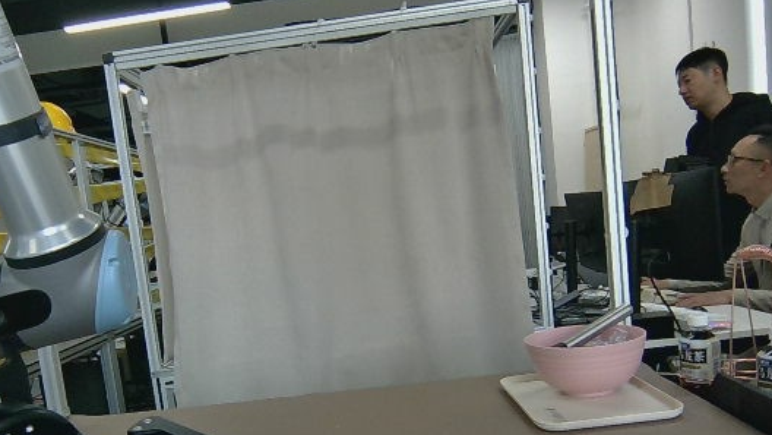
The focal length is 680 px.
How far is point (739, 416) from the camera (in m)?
0.954
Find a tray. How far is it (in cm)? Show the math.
Location: (638, 402)
Opposite edges: (514, 401), (681, 406)
Size in the image = sqrt((681 - 514)^2 + (406 - 401)^2) = 167 px
True size ≈ 25.1 cm
Distance = focal length * true size / size in the image = 680 * 25.1 / 167 = 102.2 cm
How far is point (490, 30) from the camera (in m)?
1.867
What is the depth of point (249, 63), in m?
1.918
